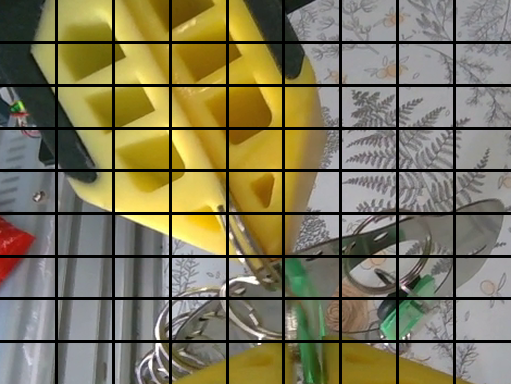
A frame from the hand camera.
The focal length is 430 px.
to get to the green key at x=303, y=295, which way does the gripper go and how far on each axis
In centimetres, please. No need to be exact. Left by 0 cm, up by 2 cm, back by 0 cm
